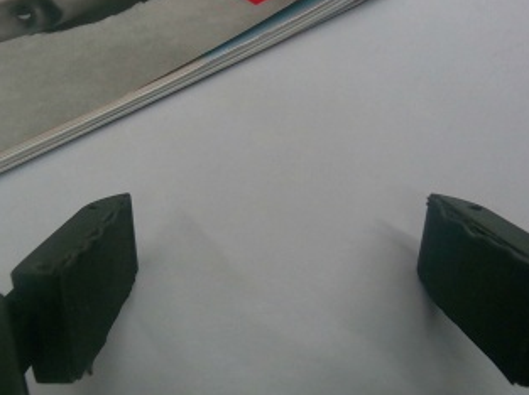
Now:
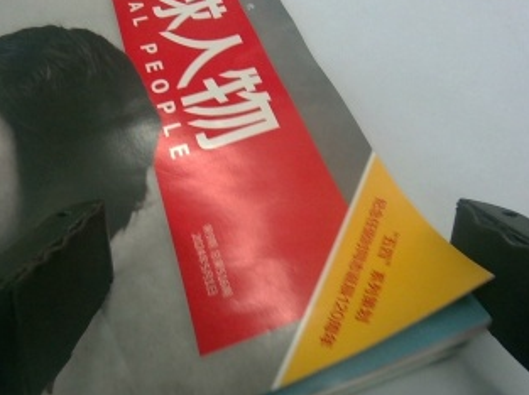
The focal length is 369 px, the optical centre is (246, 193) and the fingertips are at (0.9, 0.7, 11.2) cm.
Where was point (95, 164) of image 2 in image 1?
[60, 13]
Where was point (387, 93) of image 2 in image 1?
out of view
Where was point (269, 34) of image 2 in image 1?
out of view
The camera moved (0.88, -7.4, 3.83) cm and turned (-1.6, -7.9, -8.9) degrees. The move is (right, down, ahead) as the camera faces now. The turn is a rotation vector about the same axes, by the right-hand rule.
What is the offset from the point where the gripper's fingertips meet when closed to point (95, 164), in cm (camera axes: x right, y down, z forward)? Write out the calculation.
Match in image 1: (60, 13)
Lens distortion: small
Corrected for the turn = (60, 13) rotated by (1.6, 7.9, 8.9) degrees = (147, -12)
Shift in y = -12 - 164 = -176 px
Pixels from centre = -12 - 193 = -205 px
Depth = (focal length * move down - pixels from centre * move ahead) / shift = (369 * (-7.4) - (-205) * 3.83) / (-176) = (-2730.6 - (-785.15)) / (-176) = -1945.45 / (-176) = 11.1 cm
Right of the camera = (x - centre x) * depth / focal length = (95 - 246) * 11.1 / 369 = -4.5 cm
Down from the camera = (y - centre y) * depth / focal length = (164 - 193) * 11.1 / 369 = -0.9 cm
Offset = (right, down, depth) - fingertips = (-4.5, -0.9, 11.1) - (0.9, 0.7, 11.2) = (-5.4, -1.6, -0.1) cm
Is that point where the fingertips would close? no
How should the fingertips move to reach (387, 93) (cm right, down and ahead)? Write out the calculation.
Match in image 1: out of view, so can't triangulate
Depth: about 12.7 cm
Right of the camera = (x - centre x) * depth / focal length = (387 - 246) * 12.7 / 369 = 4.9 cm
Down from the camera = (y - centre y) * depth / focal length = (93 - 193) * 12.7 / 369 = -3.4 cm
Offset = (right, down, depth) - fingertips = (4.9, -3.4, 12.7) - (0.9, 0.7, 11.2) = (4.0, -4.1, 1.5) cm
Is that point where the fingertips would close? no
